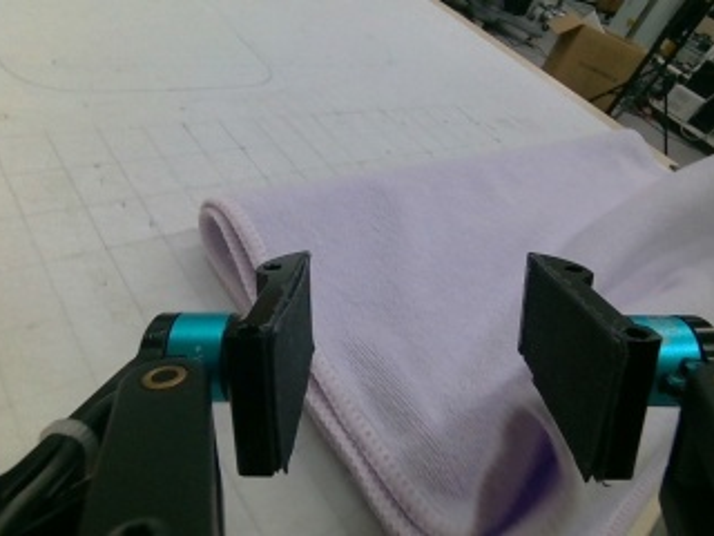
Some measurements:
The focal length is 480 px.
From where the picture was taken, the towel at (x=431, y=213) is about 0.248 meters away.
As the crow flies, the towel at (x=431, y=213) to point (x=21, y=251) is 0.174 meters.
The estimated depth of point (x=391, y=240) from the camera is 0.223 meters.
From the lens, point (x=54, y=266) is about 0.160 meters away.
